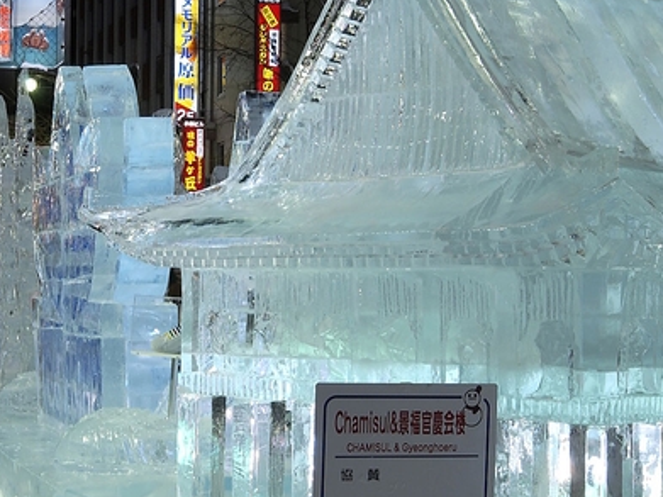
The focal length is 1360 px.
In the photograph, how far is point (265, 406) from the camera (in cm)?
569

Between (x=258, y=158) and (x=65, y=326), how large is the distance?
379 cm

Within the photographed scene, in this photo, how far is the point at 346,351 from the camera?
5.52m

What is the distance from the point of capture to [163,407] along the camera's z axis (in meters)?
9.24

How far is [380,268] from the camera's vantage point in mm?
5309

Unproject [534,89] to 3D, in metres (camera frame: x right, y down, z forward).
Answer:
(0.74, -0.58, 5.10)

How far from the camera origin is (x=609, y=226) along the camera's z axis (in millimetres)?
4423

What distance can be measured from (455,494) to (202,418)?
183 cm

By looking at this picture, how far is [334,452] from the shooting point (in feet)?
13.3

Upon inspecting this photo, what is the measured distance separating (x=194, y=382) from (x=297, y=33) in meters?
37.3

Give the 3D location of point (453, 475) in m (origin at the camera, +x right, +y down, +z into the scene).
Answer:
(0.37, 0.69, 4.18)

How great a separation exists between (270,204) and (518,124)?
1.36 meters

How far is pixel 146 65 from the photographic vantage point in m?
60.1

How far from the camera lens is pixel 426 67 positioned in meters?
5.66

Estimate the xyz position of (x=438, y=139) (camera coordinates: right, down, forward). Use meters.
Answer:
(0.43, -0.44, 5.57)

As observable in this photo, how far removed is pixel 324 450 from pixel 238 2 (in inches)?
1546

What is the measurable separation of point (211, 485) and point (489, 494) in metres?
1.79

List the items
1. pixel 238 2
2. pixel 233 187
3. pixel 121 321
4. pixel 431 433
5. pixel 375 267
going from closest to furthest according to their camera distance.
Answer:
pixel 431 433
pixel 375 267
pixel 233 187
pixel 121 321
pixel 238 2

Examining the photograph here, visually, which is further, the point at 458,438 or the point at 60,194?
the point at 60,194

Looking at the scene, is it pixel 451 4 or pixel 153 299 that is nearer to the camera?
pixel 451 4

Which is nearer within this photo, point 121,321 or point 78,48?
point 121,321

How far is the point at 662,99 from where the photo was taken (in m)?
5.65

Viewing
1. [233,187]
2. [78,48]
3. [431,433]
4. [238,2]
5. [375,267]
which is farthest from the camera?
[78,48]
